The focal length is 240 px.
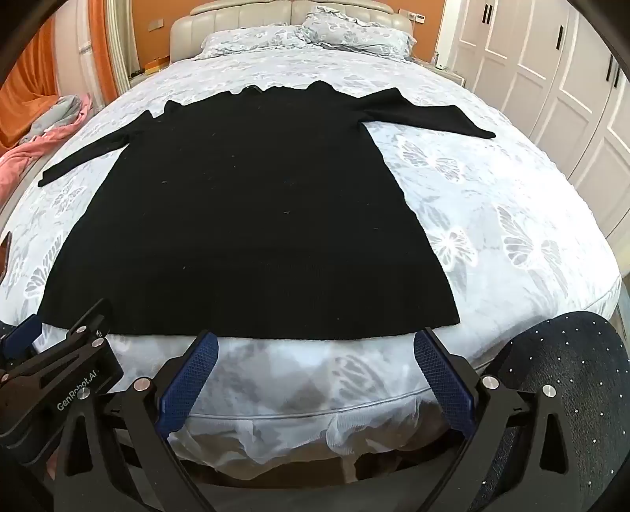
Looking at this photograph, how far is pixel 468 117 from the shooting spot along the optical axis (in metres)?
0.491

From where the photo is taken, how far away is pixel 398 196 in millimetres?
231

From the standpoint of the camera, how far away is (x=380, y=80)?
0.591 metres

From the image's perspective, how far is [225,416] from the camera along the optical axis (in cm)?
13.6

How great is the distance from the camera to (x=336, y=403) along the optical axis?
14.5cm

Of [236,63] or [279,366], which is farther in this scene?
[236,63]

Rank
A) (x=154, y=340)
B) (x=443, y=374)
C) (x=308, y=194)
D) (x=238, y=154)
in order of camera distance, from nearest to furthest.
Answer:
1. (x=443, y=374)
2. (x=154, y=340)
3. (x=308, y=194)
4. (x=238, y=154)

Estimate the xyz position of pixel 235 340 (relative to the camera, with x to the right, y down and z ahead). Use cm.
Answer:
(-5.6, 5.1, 15.8)

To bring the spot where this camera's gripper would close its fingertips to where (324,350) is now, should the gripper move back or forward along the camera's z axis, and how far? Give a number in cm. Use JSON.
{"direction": "forward", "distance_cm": 2.9}

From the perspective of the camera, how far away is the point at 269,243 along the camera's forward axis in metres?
0.194

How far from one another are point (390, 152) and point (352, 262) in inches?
8.11

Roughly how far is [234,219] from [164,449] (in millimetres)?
192

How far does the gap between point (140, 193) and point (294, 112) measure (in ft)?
0.871

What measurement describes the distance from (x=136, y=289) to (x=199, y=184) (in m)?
0.132

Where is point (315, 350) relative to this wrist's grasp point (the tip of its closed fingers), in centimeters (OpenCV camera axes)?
(-0.2, 2.0, 2.9)

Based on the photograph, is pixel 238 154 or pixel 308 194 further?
pixel 238 154

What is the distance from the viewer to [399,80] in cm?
63.8

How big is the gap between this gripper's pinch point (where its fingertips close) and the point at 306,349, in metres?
0.036

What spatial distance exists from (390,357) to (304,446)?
0.304 feet

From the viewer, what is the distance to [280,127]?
30.7 cm

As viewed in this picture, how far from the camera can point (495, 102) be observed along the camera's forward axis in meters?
1.167

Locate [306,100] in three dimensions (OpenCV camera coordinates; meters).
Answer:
(-0.019, -0.305, 0.376)

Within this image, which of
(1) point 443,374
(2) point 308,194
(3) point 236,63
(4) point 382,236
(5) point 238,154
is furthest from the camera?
(3) point 236,63

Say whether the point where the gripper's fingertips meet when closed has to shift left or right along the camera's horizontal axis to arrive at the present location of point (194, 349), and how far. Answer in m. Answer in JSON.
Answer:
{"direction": "left", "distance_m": 0.051}

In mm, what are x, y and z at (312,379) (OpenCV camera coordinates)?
(-3, 75, 149)

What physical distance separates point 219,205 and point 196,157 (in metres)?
0.114

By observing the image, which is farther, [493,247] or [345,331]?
[493,247]
